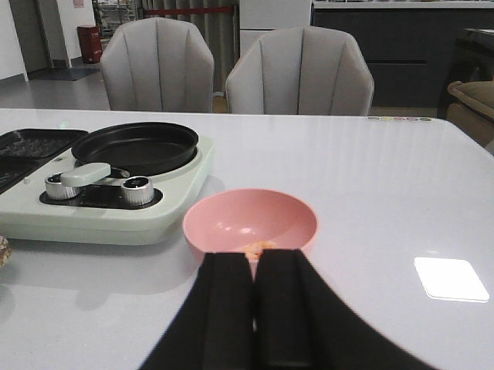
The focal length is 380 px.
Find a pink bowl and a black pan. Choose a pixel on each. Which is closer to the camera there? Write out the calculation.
Pink bowl: pixel (230, 220), depth ≈ 42.0 cm
Black pan: pixel (141, 148), depth ≈ 55.7 cm
Comparison: 42.0 < 55.7
Closer to the camera: pink bowl
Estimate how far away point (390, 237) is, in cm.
44.7
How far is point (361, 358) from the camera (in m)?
0.07
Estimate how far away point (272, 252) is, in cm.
11.1
